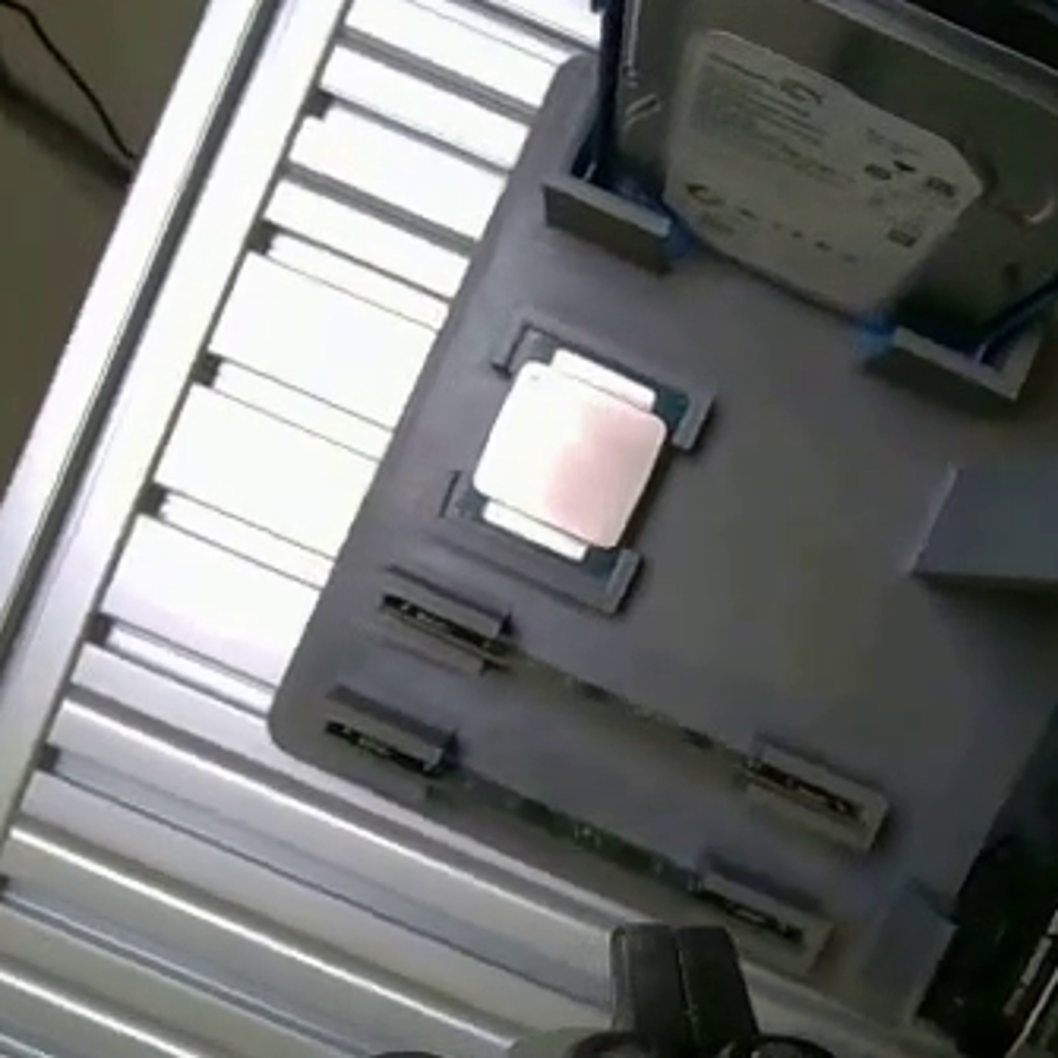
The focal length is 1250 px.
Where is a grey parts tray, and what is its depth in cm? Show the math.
Position in the image: (712, 715)
Edges: (604, 889), (853, 336)
Apparent size = sqrt((853 - 604)^2 + (889 - 336)^2) = 606 px
True size ≈ 16.6 cm
Distance from the camera = focal length * true size / apparent size = 1250 * 16.6 / 606 = 34.2 cm
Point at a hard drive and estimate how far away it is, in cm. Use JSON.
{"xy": [930, 131], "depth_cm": 21.4}
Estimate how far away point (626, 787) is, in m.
0.341
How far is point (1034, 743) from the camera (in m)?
0.338
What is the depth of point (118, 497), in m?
0.349
